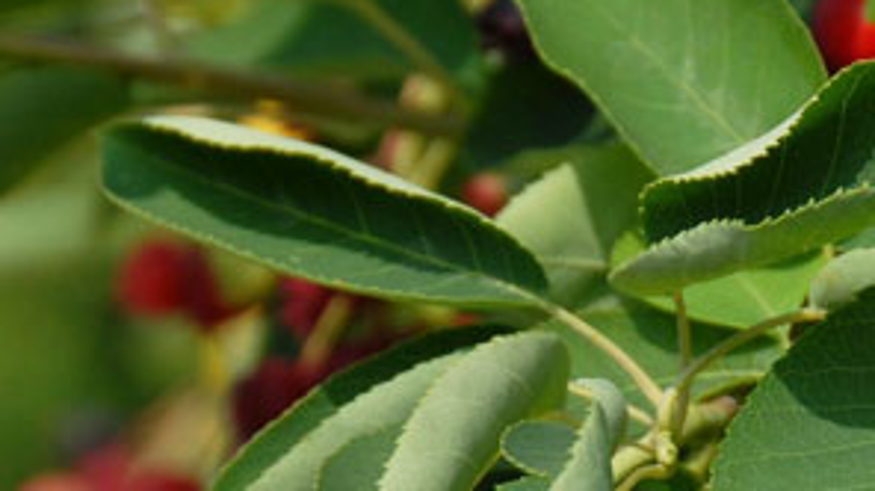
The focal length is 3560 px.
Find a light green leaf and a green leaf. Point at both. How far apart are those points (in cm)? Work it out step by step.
Light green leaf: pixel (314, 214), depth: about 25.0 cm
Green leaf: pixel (835, 173), depth: about 23.3 cm
Offset across the image: about 3.6 cm
Depth offset = 25.0 - 23.3 = 1.7 cm
Straight-line distance = sqrt(offset across the image^2 + depth offset^2) = sqrt(3.6^2 + 1.7^2) = 4.0 cm
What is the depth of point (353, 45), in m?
0.353
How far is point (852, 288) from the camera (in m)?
0.236
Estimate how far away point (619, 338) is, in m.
0.263
